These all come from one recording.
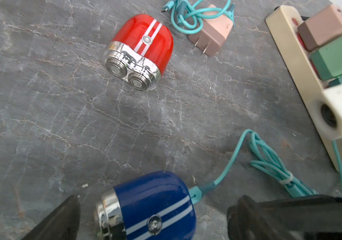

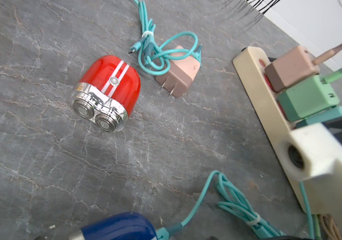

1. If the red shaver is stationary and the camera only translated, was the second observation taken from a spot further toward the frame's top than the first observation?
yes
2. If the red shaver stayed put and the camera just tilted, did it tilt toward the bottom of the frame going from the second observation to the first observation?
yes
